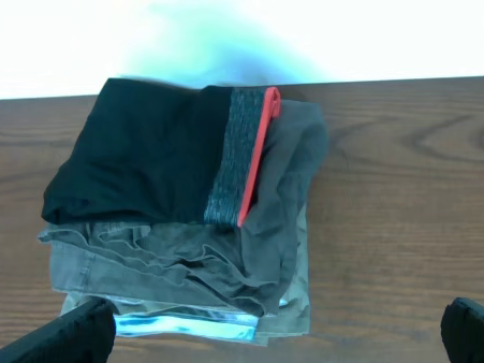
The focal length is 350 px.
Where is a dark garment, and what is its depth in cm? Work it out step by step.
Location: (161, 165)
Endpoints: (73, 150), (258, 162)
Size in the image = √((258 - 73)² + (162 - 150)²) = 185 px
Physical size ≈ 20.3 cm
Depth = focal length × physical size / size in the image = 350 × 20.3 / 185 = 38.4 cm
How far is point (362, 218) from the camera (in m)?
0.442
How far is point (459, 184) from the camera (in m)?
0.454
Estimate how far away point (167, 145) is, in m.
0.399
